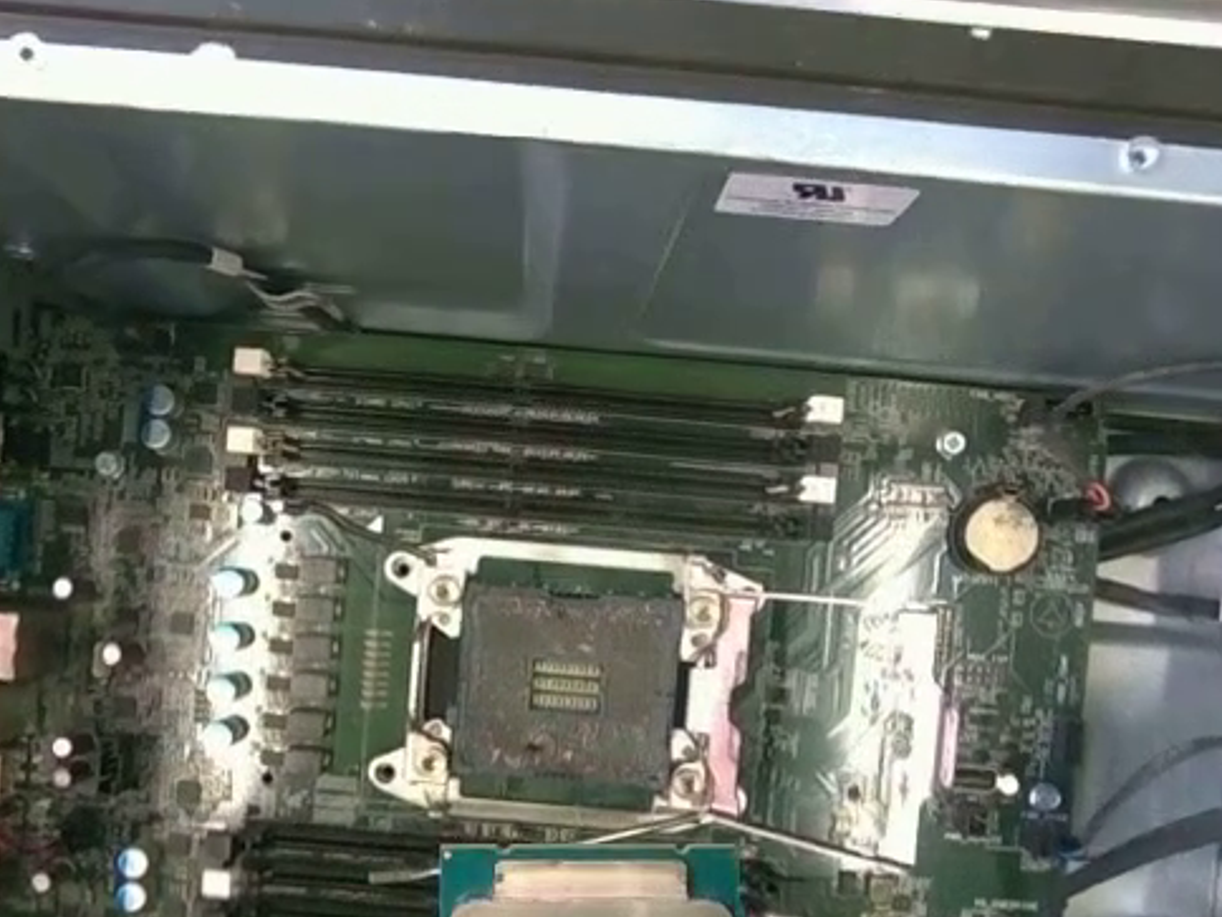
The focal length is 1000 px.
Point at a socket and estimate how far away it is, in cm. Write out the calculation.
Location: (564, 670)
Opposite edges: (413, 672), (730, 699)
Size in pixels = √((730 - 413)² + (699 - 672)²) = 318 px
Real size ≈ 8.5 cm
Depth = focal length · real size / size in pixels = 1000 · 8.5 / 318 = 26.7 cm
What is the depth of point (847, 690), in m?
0.275
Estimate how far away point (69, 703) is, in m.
0.275
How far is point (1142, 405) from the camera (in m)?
0.280
